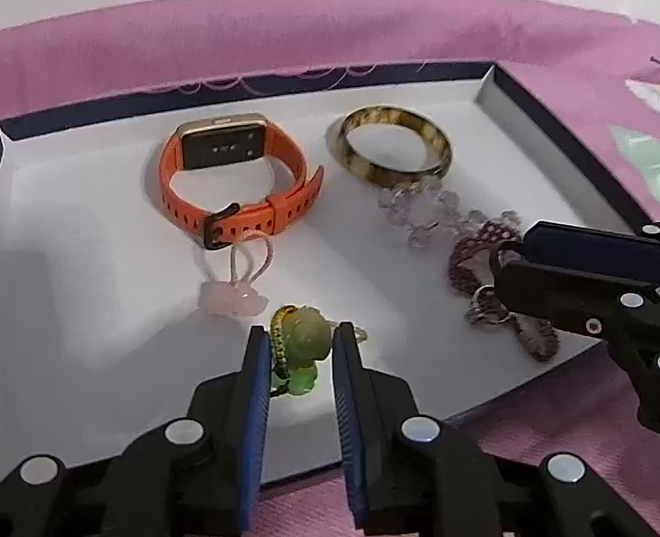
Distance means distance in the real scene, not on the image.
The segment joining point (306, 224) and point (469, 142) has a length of 12.2 cm.
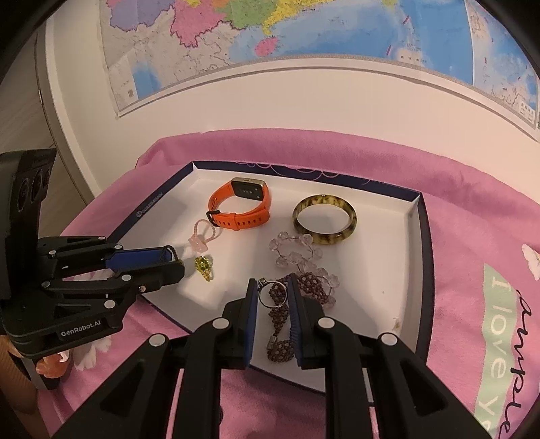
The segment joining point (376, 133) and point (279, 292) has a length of 23.6 cm.
